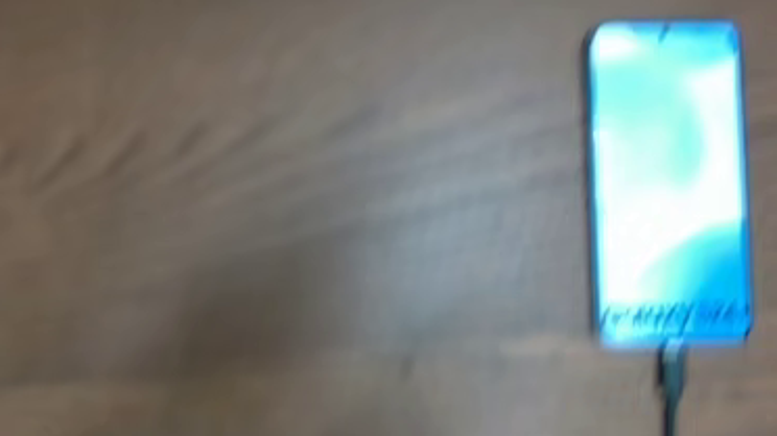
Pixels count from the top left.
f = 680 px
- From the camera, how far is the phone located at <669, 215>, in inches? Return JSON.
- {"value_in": 13.0}
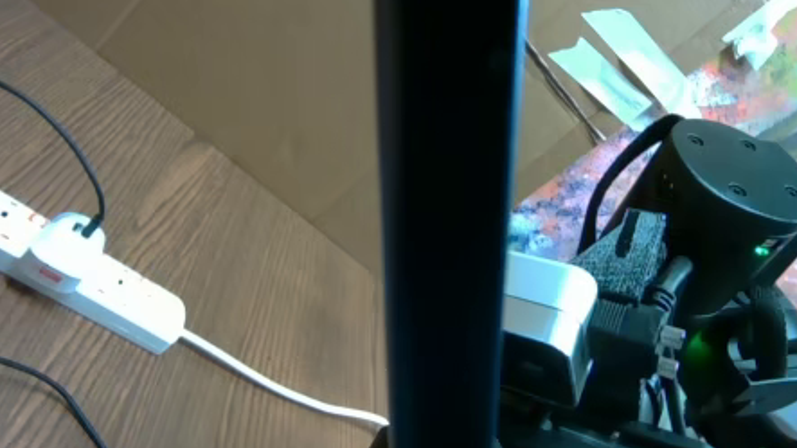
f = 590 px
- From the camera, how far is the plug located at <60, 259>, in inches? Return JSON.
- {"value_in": 18.9}
